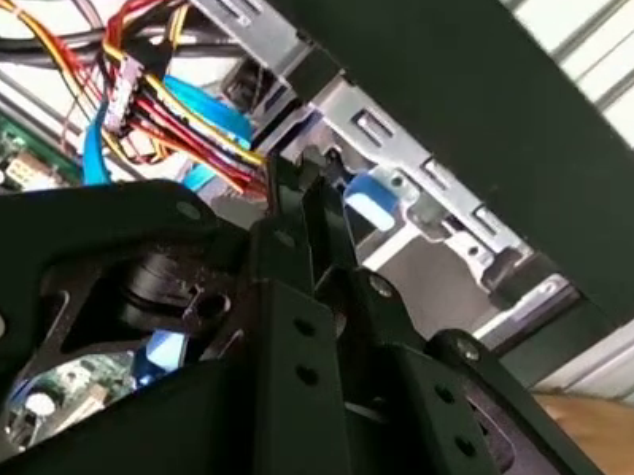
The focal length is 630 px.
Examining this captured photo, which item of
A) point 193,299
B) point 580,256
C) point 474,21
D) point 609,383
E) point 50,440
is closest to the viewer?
point 50,440

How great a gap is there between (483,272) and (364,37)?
0.091 metres

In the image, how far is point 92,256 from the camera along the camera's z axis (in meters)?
0.090

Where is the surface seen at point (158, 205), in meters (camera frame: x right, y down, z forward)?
(-0.027, -0.005, 0.106)

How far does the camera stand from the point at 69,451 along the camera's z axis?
0.064 metres

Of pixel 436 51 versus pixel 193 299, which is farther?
pixel 436 51

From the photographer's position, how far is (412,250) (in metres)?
0.309

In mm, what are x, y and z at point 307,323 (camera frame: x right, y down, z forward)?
(-2, 13, 95)

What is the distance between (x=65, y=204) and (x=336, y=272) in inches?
2.28

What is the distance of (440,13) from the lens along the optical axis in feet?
0.497

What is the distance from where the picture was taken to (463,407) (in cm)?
9.5

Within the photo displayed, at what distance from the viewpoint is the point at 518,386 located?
0.120 metres

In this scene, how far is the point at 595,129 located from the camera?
0.557 ft

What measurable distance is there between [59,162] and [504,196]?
0.787 ft

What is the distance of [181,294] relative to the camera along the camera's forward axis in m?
0.110

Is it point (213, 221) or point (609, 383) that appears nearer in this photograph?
point (213, 221)

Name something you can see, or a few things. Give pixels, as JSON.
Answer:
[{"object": "cables", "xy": [159, 94]}]

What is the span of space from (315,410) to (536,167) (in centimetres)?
11.9
